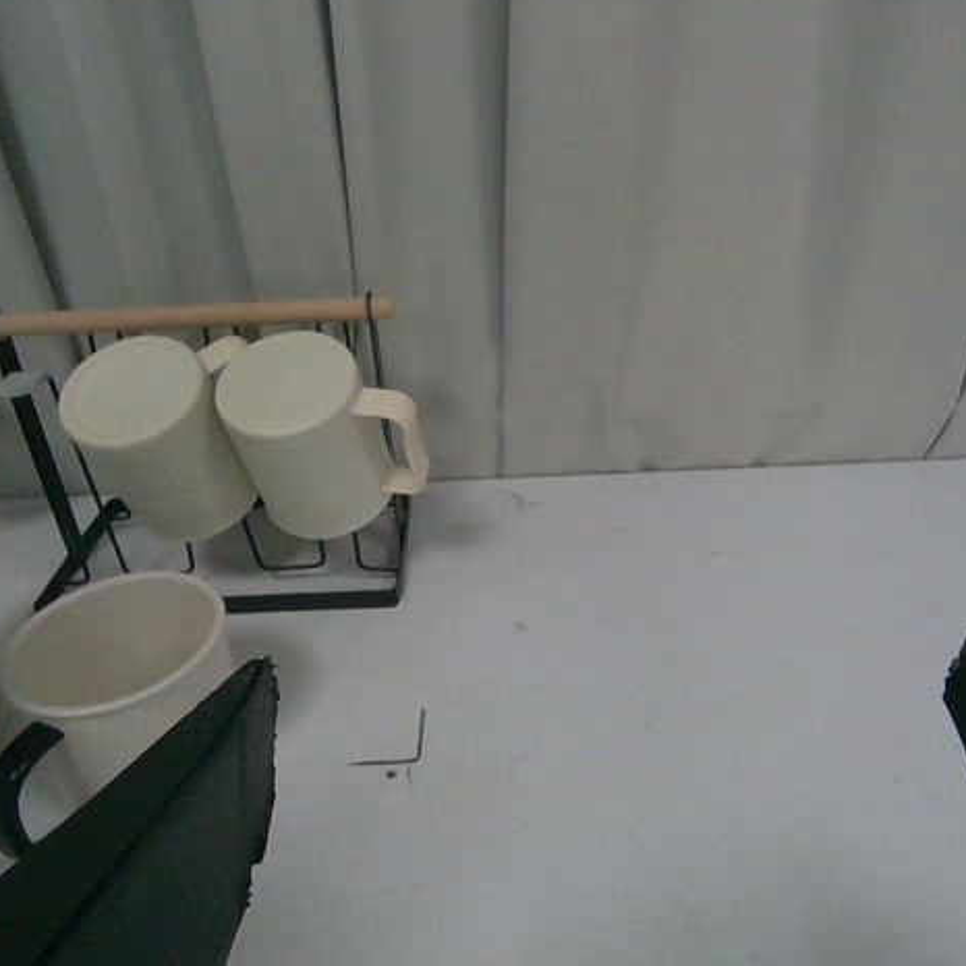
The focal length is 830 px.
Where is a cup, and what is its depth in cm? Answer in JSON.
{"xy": [301, 417], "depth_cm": 41.4}
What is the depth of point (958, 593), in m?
0.519
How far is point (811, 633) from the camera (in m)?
0.491
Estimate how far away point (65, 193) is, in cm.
50.5
